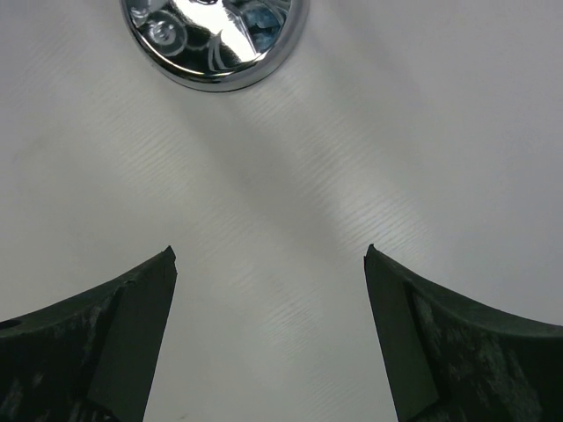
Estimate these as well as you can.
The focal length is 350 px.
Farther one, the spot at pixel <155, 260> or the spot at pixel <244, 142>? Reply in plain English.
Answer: Between the spot at pixel <155, 260> and the spot at pixel <244, 142>, the one lying at greater depth is the spot at pixel <244, 142>.
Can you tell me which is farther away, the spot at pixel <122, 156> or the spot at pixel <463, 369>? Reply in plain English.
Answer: Between the spot at pixel <122, 156> and the spot at pixel <463, 369>, the one lying at greater depth is the spot at pixel <122, 156>.
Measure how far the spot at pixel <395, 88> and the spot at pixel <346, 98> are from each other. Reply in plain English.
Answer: The spot at pixel <346, 98> lies at a distance from the spot at pixel <395, 88> of about 40 millimeters.
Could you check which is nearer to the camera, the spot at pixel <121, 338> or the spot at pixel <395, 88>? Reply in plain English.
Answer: From the camera's viewpoint, the closer of the spot at pixel <121, 338> and the spot at pixel <395, 88> is the spot at pixel <121, 338>.
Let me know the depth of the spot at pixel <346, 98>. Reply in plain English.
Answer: From the lens, the spot at pixel <346, 98> is about 280 millimeters away.
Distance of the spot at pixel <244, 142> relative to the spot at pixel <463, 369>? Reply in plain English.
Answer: The spot at pixel <244, 142> lies at a distance from the spot at pixel <463, 369> of about 250 millimeters.
